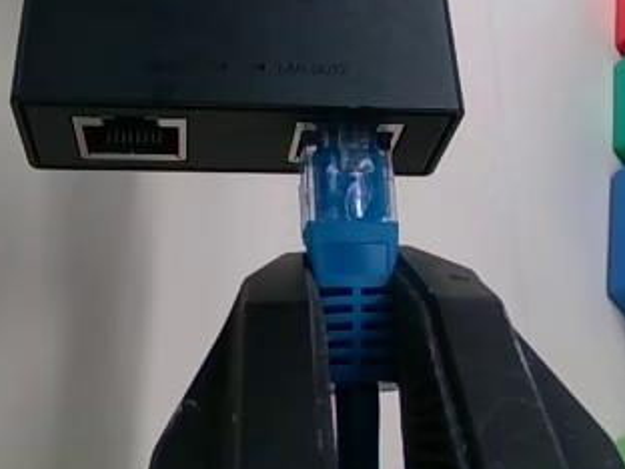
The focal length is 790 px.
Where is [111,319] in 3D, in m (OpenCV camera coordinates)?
(-0.053, 0.022, 0.208)

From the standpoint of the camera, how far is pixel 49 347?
7.63 inches

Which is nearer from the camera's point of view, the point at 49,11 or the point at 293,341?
the point at 293,341

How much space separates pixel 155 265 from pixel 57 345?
0.038 metres

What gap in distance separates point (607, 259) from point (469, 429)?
0.398 m

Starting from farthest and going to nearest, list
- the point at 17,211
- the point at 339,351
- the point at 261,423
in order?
the point at 17,211 → the point at 339,351 → the point at 261,423

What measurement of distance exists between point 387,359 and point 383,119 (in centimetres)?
3.3

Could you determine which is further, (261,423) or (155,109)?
(155,109)

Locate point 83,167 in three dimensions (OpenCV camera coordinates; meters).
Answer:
(-0.034, -0.010, 0.115)

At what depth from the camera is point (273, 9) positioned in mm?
111

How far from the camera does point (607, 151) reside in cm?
48.7

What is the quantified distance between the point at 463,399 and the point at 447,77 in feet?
0.181

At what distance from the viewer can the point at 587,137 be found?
472 millimetres

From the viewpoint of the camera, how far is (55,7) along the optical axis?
10.6 cm

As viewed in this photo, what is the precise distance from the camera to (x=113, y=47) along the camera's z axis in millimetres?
104

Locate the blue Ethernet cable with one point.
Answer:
[345, 249]

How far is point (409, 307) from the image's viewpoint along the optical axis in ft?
0.274

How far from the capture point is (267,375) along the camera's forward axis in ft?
0.227
